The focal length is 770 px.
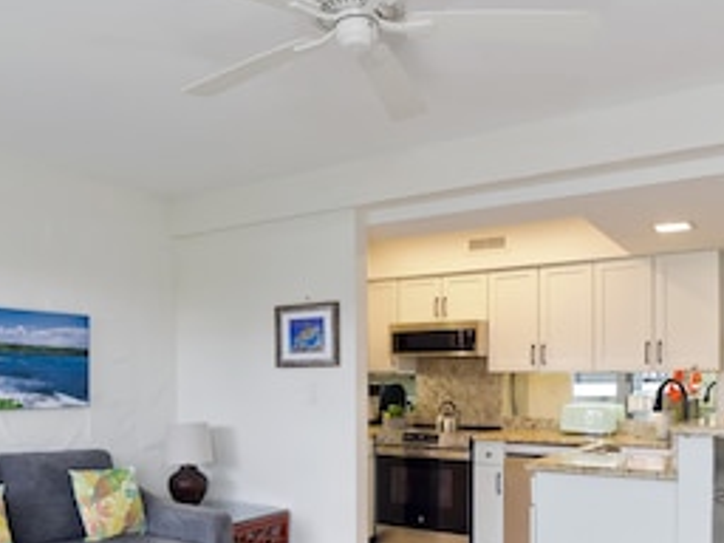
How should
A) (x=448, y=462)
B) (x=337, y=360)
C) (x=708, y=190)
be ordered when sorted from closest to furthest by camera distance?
(x=708, y=190)
(x=337, y=360)
(x=448, y=462)

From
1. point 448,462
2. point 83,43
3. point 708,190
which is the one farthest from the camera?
point 448,462

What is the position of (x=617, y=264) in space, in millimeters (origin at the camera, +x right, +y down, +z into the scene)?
(1663, -14, 5147)

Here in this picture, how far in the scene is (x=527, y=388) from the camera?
5.87 meters

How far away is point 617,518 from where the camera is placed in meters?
3.22

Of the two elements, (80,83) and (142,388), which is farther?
(142,388)

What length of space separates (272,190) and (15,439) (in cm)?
192

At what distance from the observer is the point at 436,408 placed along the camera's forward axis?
19.9ft

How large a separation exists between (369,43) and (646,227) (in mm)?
2569

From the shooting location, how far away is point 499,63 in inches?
116

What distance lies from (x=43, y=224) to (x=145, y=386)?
43.3 inches

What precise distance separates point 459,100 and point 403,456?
2.97 metres

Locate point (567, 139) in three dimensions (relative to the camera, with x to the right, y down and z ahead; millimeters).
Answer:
(887, -545, 3510)

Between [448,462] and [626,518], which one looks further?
[448,462]

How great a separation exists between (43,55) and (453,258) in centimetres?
358

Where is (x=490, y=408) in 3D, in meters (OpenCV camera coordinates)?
(0.99, 1.08, 5.90)

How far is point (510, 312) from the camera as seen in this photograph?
219 inches

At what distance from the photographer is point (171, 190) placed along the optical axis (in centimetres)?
471

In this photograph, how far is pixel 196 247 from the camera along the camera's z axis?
4.87 metres

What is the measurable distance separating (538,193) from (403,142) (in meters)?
0.69

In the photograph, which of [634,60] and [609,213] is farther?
[609,213]

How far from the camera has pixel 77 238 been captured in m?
4.29

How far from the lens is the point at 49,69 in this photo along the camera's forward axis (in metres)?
3.00
